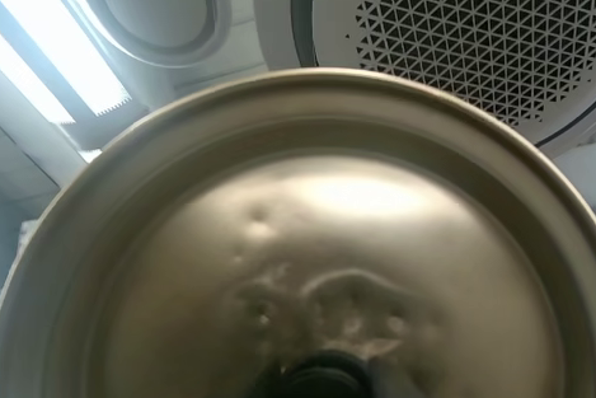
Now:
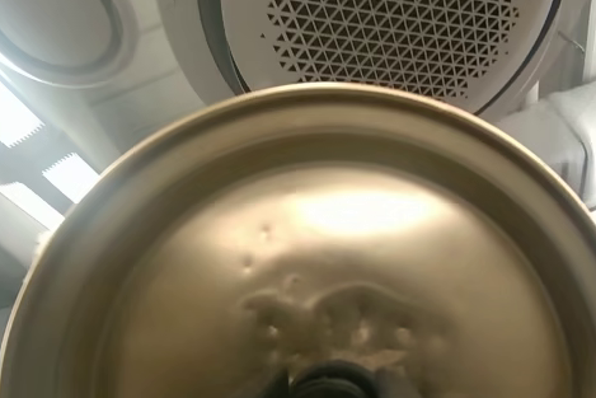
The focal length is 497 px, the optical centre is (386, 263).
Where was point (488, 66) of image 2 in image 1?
[568, 92]
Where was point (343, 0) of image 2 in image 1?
[432, 9]
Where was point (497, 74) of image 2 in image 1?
[575, 101]
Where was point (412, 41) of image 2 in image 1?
[494, 57]
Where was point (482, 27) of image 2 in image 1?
[568, 51]
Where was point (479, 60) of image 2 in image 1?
[560, 84]
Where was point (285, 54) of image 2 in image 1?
[366, 56]
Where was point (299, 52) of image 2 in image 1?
[380, 56]
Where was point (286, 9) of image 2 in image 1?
[374, 12]
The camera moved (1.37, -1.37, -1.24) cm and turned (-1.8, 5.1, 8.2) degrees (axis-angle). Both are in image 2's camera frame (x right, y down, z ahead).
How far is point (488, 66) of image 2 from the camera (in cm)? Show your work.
Same point in image 1: (568, 92)
Lens distortion: small
Without the rotation = (568, 92) rotated by (1.8, -5.1, -8.2) degrees = (495, 58)
Shift in y = 58 - 66 = -8 px, too small to triangulate
Depth ≈ 113.7 cm
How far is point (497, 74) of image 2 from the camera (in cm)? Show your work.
Same point in image 1: (575, 101)
Lens distortion: small
Without the rotation = (575, 101) rotated by (1.8, -5.1, -8.2) degrees = (502, 66)
Shift in y = 66 - 74 = -8 px, too small to triangulate
Depth ≈ 116.2 cm
